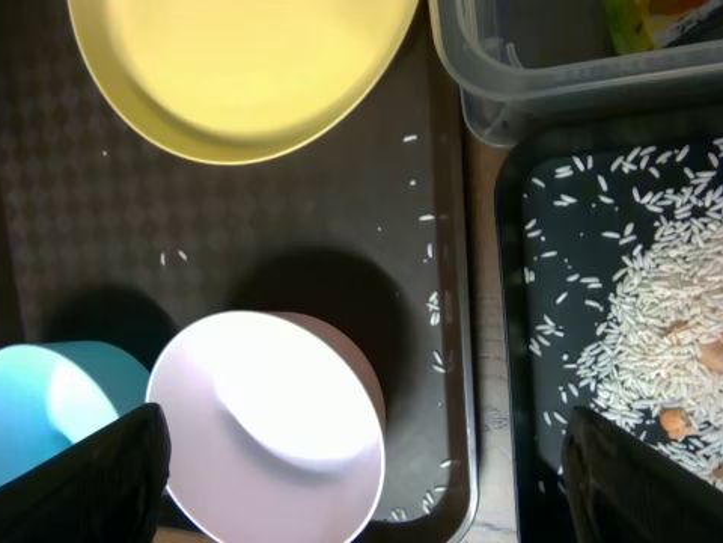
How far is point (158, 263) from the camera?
275mm

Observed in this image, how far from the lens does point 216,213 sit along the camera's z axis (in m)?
0.259

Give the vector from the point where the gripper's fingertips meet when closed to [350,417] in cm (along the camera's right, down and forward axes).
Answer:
(-0.5, 4.0, 15.4)

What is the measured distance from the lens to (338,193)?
0.237 metres

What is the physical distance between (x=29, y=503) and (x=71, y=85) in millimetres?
282

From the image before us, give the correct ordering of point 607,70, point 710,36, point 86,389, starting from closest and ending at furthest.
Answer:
1. point 607,70
2. point 710,36
3. point 86,389

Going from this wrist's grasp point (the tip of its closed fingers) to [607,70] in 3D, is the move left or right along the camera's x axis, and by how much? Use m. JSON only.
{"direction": "right", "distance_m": 0.056}

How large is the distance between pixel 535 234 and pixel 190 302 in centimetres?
18.4

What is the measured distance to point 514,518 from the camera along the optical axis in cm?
23.3

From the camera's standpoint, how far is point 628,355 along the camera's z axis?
0.686 feet

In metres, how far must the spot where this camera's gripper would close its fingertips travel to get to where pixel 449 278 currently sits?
0.141

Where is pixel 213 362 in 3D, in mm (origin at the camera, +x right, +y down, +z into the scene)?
(-77, 47, 255)

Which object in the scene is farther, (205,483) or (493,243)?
(205,483)

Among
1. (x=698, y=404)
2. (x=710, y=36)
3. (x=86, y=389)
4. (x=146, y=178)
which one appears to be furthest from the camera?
(x=86, y=389)

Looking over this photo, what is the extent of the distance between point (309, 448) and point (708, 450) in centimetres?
18.4

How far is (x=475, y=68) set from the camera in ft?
0.389

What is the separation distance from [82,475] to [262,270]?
0.191m

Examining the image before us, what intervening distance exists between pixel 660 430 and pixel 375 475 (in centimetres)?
12.5

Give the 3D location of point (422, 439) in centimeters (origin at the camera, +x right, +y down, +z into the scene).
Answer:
(3.0, 8.3, 24.3)

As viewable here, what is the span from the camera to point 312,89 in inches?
9.13

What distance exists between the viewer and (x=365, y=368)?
0.226 m

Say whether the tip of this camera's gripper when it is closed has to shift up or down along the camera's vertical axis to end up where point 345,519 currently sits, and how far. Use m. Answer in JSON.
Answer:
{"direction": "down", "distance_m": 0.081}

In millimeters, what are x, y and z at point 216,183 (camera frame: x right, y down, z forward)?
(-76, -46, 256)

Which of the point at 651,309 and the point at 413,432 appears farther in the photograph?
the point at 413,432

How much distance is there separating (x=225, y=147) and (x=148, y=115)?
45mm

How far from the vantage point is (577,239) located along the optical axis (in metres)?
0.210
